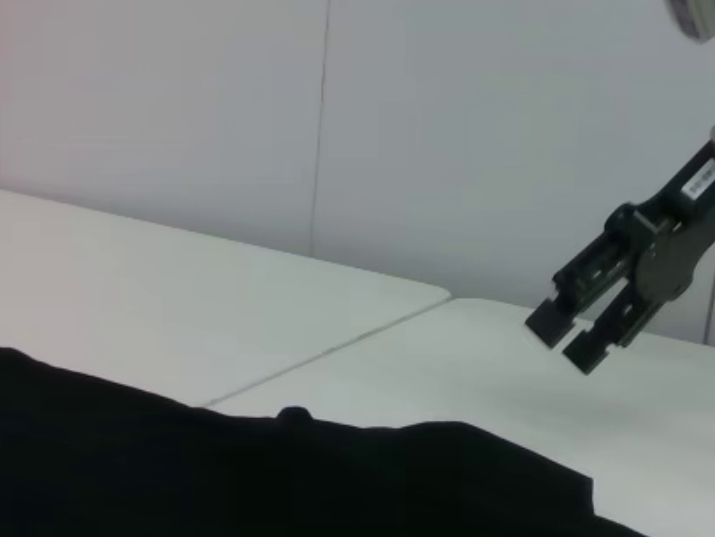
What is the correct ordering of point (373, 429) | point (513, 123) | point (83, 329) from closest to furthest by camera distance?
point (373, 429), point (83, 329), point (513, 123)

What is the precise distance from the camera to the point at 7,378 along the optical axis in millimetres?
621

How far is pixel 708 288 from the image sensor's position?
0.843 metres

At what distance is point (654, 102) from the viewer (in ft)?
2.773

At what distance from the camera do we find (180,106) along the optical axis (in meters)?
1.031

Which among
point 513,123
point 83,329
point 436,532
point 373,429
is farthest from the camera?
point 513,123

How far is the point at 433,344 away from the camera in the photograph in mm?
767

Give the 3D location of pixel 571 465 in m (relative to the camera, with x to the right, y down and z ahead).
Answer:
(0.116, 0.107, 0.574)

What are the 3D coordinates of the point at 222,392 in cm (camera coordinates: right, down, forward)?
(-8.0, 7.3, 63.4)

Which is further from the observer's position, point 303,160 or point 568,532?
point 303,160

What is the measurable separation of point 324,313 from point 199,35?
13.42 inches

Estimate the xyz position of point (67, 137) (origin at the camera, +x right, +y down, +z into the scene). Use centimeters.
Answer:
(-29.0, -13.1, 109.1)

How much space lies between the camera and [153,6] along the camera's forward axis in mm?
1021

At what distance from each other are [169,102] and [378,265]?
0.260 m

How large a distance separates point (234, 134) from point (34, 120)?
9.09 inches

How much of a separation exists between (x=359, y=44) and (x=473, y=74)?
10.9 centimetres

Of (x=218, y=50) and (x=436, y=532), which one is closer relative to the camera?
(x=436, y=532)

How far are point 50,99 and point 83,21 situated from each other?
88 mm

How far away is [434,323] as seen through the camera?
819 mm

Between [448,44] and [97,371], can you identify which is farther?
[448,44]

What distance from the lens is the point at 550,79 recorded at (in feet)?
2.880

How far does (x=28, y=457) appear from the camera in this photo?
1.721 ft

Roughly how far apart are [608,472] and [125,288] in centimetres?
41.5
